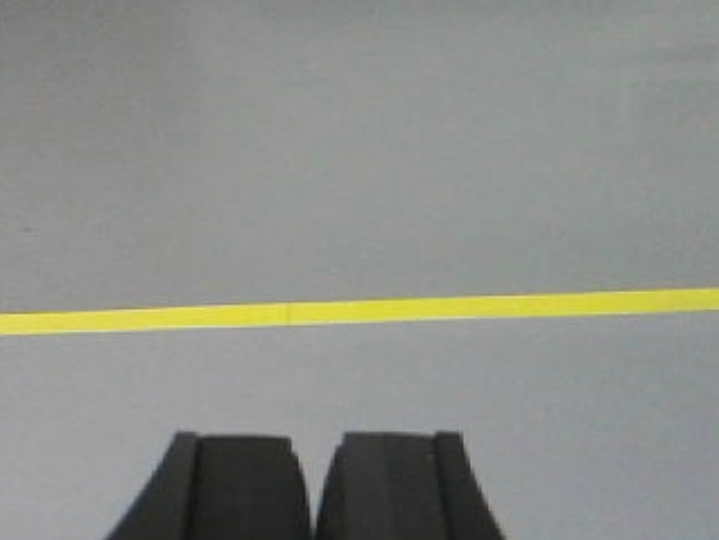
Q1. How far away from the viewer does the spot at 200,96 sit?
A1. 7.3 feet or so.

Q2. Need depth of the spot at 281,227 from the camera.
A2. Looks like 5.9 feet.

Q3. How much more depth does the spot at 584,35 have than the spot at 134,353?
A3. Looks like 2.8 feet.

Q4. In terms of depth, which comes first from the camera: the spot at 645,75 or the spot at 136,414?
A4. The spot at 136,414.

